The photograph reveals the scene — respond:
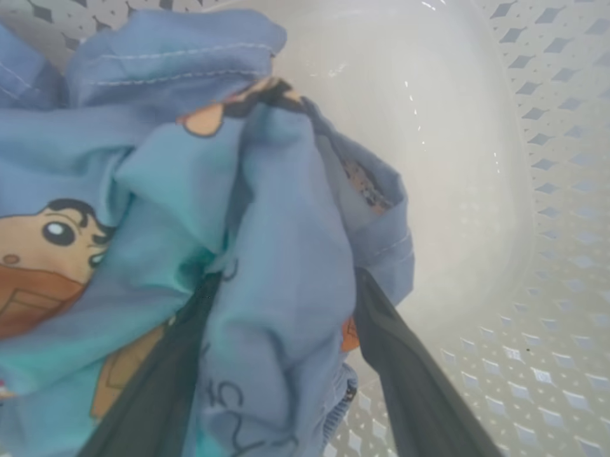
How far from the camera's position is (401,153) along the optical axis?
187 mm

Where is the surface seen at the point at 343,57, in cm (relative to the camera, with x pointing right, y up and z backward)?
(2.0, 8.9, -16.7)

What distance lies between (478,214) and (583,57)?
0.282ft

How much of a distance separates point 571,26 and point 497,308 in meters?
0.13

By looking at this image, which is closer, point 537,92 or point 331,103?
point 537,92

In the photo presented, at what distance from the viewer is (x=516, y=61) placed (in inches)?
5.29

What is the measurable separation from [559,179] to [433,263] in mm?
78

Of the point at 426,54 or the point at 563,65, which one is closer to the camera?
the point at 563,65

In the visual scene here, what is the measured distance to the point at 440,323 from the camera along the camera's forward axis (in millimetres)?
188

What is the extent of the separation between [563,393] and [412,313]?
0.08 meters

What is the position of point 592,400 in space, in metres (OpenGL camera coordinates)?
(0.119, -0.072, -0.124)

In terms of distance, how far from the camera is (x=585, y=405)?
0.12 meters

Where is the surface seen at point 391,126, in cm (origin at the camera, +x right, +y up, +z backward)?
(4.8, 5.8, -18.2)

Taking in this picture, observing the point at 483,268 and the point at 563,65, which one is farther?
the point at 483,268

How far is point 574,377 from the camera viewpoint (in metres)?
0.13

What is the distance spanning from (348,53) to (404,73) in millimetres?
31

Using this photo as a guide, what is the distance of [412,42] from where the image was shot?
161 millimetres

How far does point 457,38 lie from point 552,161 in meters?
0.07

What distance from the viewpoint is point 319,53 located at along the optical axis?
0.16 m

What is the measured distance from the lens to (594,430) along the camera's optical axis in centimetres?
11.8

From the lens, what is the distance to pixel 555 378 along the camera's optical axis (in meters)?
0.14
